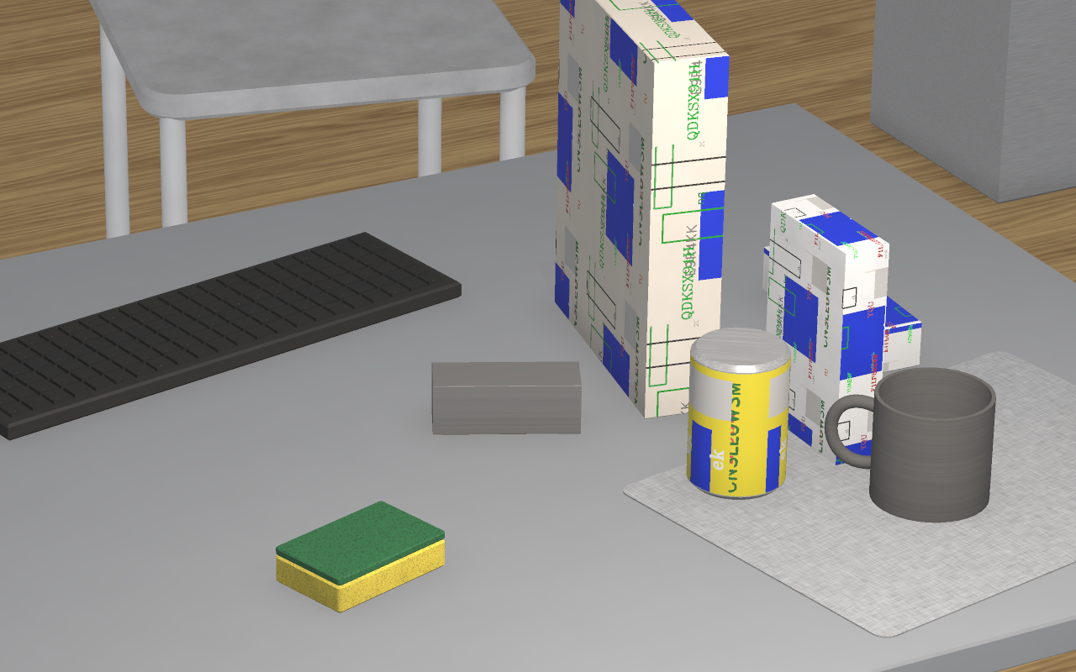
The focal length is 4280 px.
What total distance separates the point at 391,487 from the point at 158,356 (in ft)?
0.870

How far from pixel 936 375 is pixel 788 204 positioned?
0.563 feet

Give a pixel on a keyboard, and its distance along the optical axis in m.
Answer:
(208,329), 3.380 m

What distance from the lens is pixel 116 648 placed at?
2951 millimetres

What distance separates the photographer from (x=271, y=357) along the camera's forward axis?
337.5 cm

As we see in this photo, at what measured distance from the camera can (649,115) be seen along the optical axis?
3186 mm

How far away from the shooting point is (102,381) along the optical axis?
3292 millimetres

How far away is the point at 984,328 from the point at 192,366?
0.639 m

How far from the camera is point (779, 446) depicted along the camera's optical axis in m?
3.157

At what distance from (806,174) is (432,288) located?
16.72 inches

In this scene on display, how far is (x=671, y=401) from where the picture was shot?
328.5cm

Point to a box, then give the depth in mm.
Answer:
(827, 316), 3182 mm

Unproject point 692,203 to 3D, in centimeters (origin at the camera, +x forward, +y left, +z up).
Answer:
(321.9, -11.6, 10.0)

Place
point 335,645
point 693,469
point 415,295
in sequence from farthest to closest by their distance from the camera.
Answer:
point 415,295, point 693,469, point 335,645

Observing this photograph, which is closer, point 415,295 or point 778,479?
point 778,479

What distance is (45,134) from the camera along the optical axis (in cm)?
568.1

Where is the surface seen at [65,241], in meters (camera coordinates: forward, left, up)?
(5.368, 0.592, 0.119)

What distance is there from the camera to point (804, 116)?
3.846m

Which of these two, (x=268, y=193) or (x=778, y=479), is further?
(x=268, y=193)
